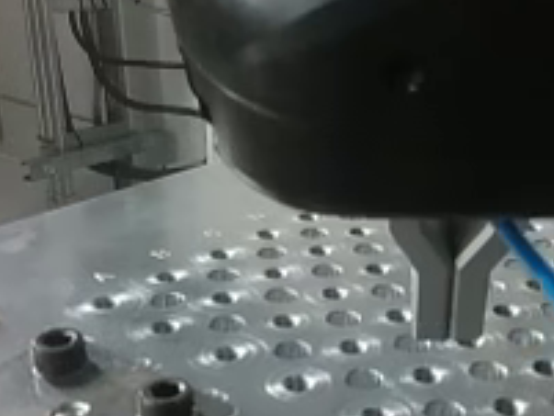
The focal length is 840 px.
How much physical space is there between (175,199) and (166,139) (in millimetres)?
1876

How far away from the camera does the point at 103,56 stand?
206.6 cm

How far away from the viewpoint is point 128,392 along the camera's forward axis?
16.5cm

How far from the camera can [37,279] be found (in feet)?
0.738

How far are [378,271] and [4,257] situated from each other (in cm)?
10.1

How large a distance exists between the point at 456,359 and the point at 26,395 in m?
0.090

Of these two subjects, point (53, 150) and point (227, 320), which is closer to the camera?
point (227, 320)

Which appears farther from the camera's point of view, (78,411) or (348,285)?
(348,285)

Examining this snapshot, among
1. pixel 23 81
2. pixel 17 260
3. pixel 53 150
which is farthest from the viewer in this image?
pixel 23 81

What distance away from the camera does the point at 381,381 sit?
0.177 metres

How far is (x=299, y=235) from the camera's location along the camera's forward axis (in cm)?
25.4

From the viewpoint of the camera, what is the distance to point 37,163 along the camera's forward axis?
1958 millimetres

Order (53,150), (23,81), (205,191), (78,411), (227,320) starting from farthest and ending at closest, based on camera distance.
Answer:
(23,81)
(53,150)
(205,191)
(227,320)
(78,411)

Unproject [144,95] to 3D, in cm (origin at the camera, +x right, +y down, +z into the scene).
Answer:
(-31.3, -26.9, 211.2)

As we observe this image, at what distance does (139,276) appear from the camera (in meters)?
0.226

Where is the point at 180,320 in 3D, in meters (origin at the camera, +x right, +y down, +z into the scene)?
(-0.023, 0.027, 0.203)

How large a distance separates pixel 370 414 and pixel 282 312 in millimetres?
47

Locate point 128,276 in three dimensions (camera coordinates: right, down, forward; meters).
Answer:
(-0.039, 0.018, 0.226)

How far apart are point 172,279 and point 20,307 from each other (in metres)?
0.038

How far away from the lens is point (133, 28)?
2.068m

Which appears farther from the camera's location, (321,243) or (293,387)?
(321,243)

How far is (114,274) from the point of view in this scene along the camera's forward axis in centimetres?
22.7

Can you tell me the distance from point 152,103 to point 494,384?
1989 millimetres
